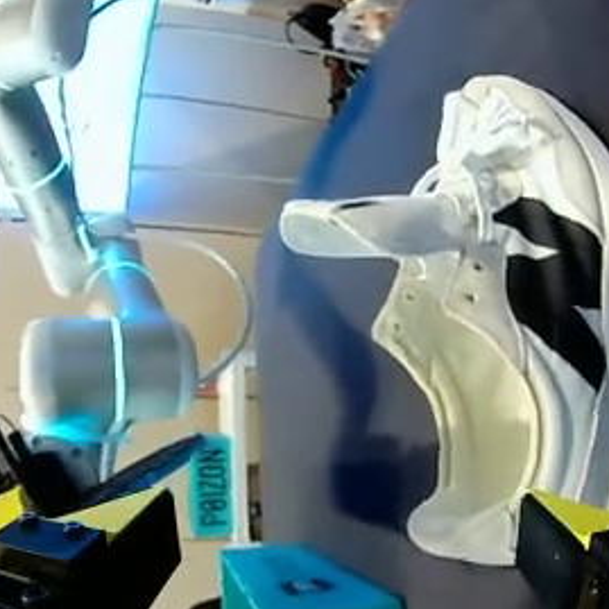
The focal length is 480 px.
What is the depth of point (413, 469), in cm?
43.2
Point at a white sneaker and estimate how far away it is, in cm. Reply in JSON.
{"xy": [512, 238], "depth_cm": 21.6}
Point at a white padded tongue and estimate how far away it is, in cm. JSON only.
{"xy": [376, 225], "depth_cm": 18.5}
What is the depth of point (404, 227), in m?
0.191
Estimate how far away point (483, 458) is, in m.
0.225
